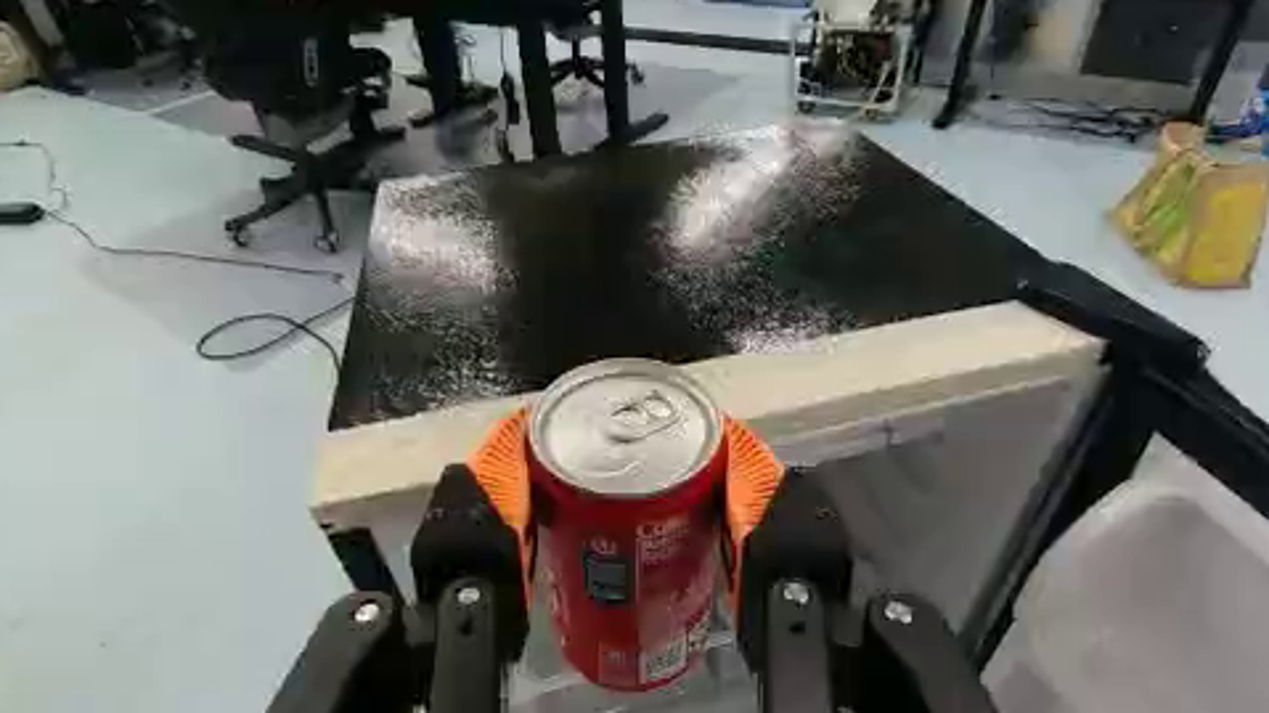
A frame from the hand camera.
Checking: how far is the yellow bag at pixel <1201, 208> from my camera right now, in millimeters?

1730

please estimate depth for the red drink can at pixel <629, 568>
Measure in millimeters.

156

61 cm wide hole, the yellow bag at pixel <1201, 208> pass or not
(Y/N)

Y.

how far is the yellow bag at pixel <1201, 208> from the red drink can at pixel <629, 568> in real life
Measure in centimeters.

227.1

